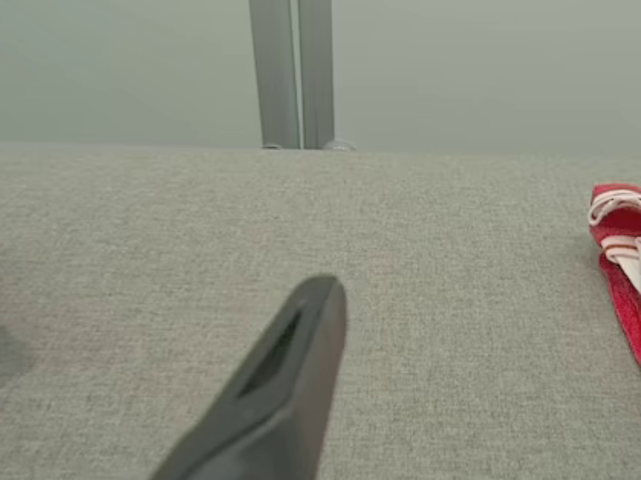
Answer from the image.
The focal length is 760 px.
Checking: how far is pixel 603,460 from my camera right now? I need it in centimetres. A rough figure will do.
~24 centimetres.
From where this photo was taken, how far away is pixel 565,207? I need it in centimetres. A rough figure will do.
~40 centimetres.
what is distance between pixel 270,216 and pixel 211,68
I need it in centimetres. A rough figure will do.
~41 centimetres.
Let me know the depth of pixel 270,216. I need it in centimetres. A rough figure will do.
~39 centimetres.
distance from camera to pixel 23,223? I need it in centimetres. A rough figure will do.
~39 centimetres.
